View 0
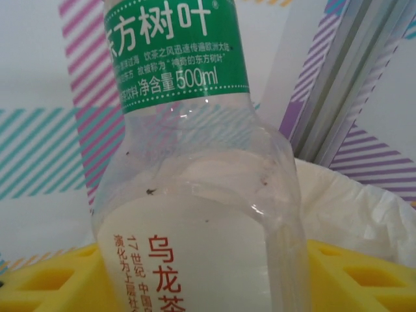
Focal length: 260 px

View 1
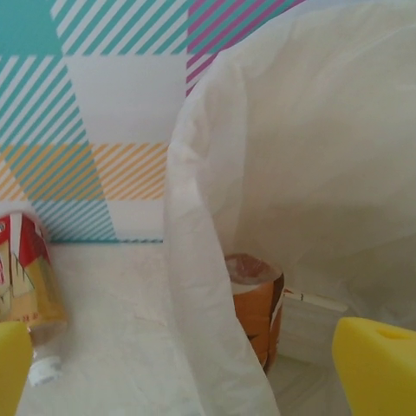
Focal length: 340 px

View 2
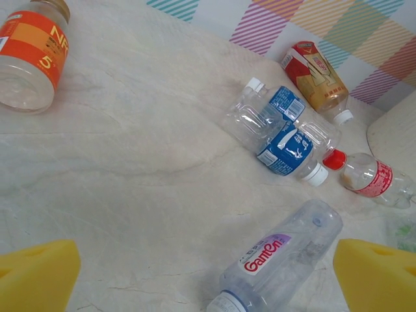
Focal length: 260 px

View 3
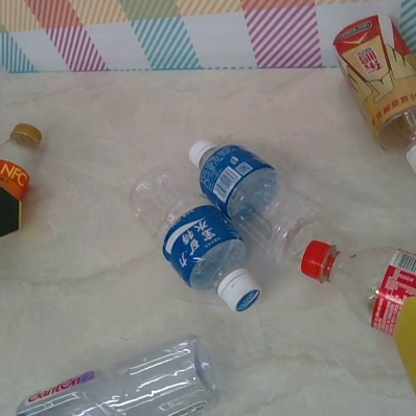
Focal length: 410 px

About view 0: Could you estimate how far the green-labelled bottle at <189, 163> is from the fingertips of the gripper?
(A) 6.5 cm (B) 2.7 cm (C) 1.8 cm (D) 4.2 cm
D
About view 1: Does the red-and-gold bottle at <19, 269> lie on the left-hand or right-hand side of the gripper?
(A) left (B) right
A
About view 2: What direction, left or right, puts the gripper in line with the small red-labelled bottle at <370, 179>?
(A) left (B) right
B
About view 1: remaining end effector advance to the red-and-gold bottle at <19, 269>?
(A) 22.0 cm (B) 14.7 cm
A
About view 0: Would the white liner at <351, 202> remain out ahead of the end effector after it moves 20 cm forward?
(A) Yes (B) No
B
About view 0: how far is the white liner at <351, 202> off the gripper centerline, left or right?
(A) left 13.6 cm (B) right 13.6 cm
B
